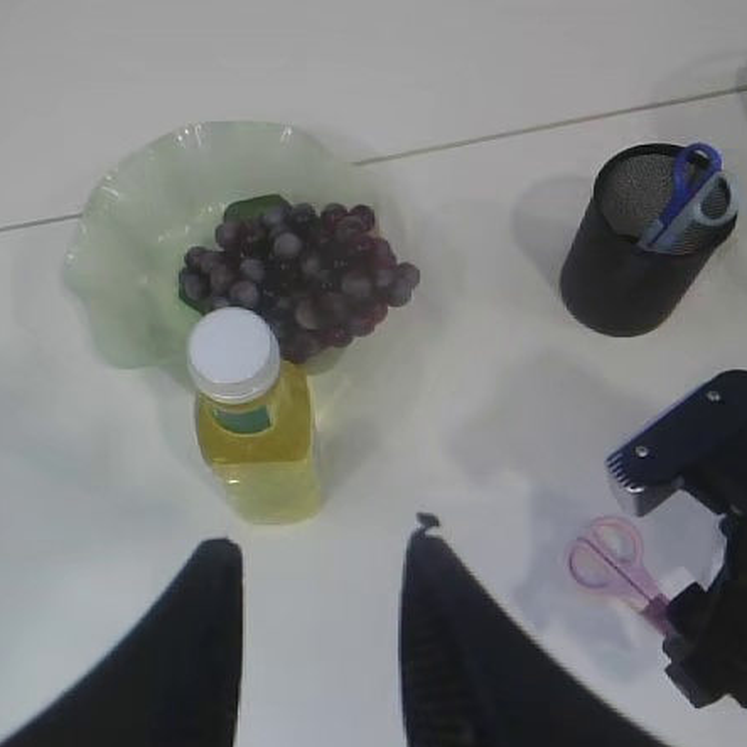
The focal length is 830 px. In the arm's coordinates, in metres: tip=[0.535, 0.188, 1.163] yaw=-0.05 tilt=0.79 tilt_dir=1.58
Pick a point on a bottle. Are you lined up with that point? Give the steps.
Bottle: pixel (248, 424)
Spot straight below the gripper: (352, 719)
Error right in the image ~ -0.047 m
Error up in the image ~ 0.127 m
Image right, in the arm's axes = (cos(yaw), sin(yaw)) = (cos(-0.05), sin(-0.05)) = (0.999, -0.050)
Image up, in the arm's axes = (-sin(yaw), cos(yaw)) = (0.050, 0.999)
Move = error right * image right + error up * image up = -0.047 * (0.999, -0.050) + 0.127 * (0.050, 0.999) = (-0.041, 0.129) m
Goal = tip + move = (0.535, 0.188) + (-0.041, 0.129) = (0.494, 0.317) m
Distance to move = sqrt((-0.041)**2 + 0.129**2) = 0.135 m
Lined up (within 0.02 m)? 0.135 >= 0.02, so no
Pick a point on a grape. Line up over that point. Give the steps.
Grape: pixel (299, 279)
Spot straight below the gripper: (352, 719)
Error right in the image ~ -0.030 m
Error up in the image ~ 0.264 m
Image right, in the arm's axes = (cos(yaw), sin(yaw)) = (cos(-0.05), sin(-0.05)) = (0.999, -0.050)
Image up, in the arm's axes = (-sin(yaw), cos(yaw)) = (0.050, 0.999)
Move = error right * image right + error up * image up = -0.030 * (0.999, -0.050) + 0.264 * (0.050, 0.999) = (-0.017, 0.265) m
Goal = tip + move = (0.535, 0.188) + (-0.017, 0.265) = (0.518, 0.453) m
Distance to move = sqrt((-0.017)**2 + 0.265**2) = 0.266 m
Already lined up (within 0.02 m)? 0.266 >= 0.02, so no
